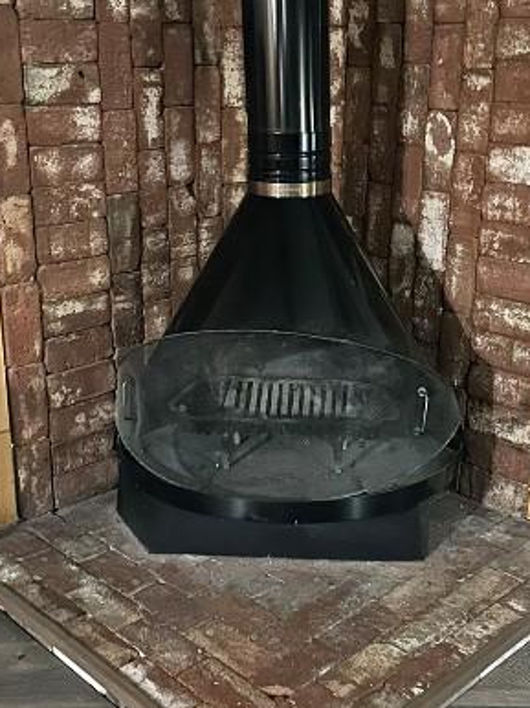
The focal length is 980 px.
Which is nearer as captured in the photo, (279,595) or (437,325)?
(279,595)

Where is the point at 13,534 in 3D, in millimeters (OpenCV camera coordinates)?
(-608, 438, 2378)

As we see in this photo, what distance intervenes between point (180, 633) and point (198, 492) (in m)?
0.30

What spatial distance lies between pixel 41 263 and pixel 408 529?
106 cm

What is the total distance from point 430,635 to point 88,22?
5.09ft

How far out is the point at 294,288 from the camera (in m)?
2.13

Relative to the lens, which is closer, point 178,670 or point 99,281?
point 178,670

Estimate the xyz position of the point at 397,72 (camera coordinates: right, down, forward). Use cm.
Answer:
(34, -73, 251)

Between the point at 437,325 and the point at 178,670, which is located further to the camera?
the point at 437,325

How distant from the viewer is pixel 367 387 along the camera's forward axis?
221 cm

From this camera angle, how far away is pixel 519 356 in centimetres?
239

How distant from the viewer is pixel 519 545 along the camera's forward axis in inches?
91.3

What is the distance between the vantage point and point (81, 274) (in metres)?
2.39

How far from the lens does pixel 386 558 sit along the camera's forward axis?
7.37 feet

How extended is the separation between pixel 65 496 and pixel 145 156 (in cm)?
89

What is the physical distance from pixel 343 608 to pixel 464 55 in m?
1.31

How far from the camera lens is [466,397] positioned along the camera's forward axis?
2.53 m

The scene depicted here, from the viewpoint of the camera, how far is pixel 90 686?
6.16 ft

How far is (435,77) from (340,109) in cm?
35

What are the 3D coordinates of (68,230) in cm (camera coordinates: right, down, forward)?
(-47, -30, 234)

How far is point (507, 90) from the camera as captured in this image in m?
2.26
